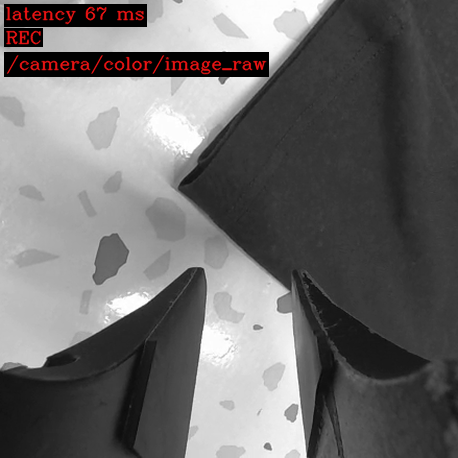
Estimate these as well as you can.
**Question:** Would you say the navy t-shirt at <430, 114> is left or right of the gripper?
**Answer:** right

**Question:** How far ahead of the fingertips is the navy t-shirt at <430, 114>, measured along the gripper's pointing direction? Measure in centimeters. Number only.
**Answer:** 9.9

